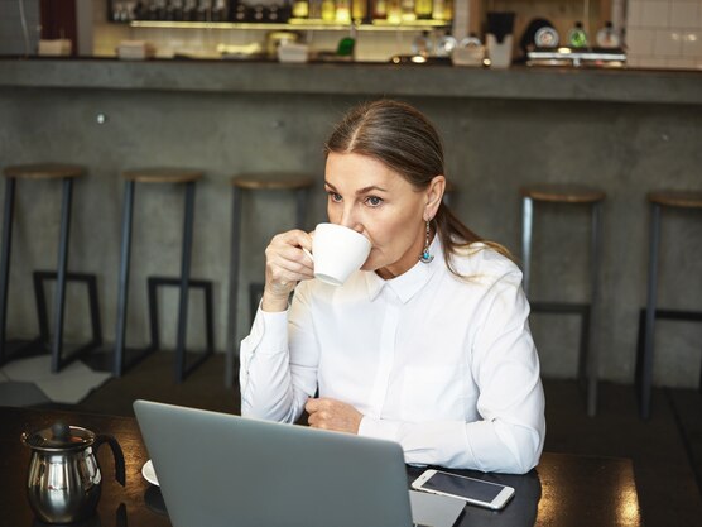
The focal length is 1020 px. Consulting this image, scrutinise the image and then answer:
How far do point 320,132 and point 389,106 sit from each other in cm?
249

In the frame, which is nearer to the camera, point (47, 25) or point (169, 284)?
point (169, 284)

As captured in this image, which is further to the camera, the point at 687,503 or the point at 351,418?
the point at 687,503

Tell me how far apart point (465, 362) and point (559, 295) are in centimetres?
251

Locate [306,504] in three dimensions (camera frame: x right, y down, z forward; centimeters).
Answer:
(-5, 27, 112)

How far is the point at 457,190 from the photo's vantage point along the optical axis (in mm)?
4088

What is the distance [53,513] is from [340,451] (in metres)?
0.48

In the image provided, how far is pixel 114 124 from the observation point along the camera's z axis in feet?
14.3

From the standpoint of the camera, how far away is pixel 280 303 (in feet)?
5.57

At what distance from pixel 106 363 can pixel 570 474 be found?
3.09 metres

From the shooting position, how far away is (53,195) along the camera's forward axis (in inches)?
177

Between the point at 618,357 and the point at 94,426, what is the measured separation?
2928 millimetres

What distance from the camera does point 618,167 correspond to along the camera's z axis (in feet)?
13.2

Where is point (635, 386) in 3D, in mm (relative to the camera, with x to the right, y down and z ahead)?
(1158, 498, 4132)

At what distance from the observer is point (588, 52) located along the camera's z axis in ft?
15.0

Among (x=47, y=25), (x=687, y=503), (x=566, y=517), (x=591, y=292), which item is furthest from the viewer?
(x=47, y=25)

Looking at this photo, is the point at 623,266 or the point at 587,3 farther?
the point at 587,3

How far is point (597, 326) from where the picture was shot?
151 inches

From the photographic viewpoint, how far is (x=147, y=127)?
4.32m

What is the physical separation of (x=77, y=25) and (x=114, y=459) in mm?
5176

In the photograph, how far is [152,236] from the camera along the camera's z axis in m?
4.43

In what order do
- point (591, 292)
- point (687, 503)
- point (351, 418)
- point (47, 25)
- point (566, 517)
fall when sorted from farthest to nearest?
point (47, 25) → point (591, 292) → point (687, 503) → point (351, 418) → point (566, 517)

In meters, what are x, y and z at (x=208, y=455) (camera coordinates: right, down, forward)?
(-0.16, 0.21, 1.13)
